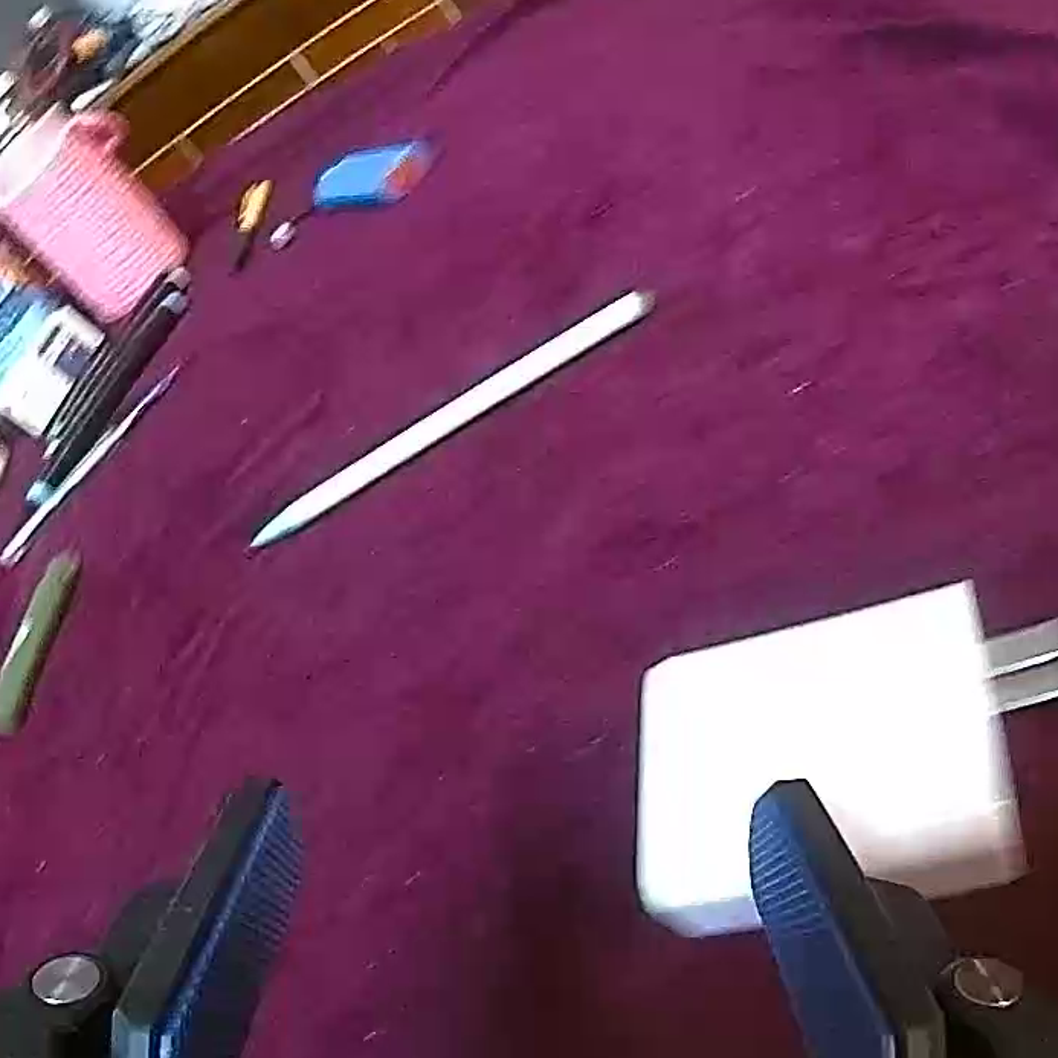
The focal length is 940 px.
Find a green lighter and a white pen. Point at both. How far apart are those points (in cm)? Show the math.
Green lighter: pixel (32, 643), depth ~ 34.9 cm
White pen: pixel (452, 422), depth ~ 28.9 cm
Difference across the image ~ 19.6 cm
Depth difference = 34.9 - 28.9 = 6.0 cm
Distance = sqrt(difference across the image**2 + depth difference**2) = sqrt(19.6**2 + 6.0**2) = 20.5 cm
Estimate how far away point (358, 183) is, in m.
0.46
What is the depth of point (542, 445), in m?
0.26
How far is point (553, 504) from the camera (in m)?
0.25
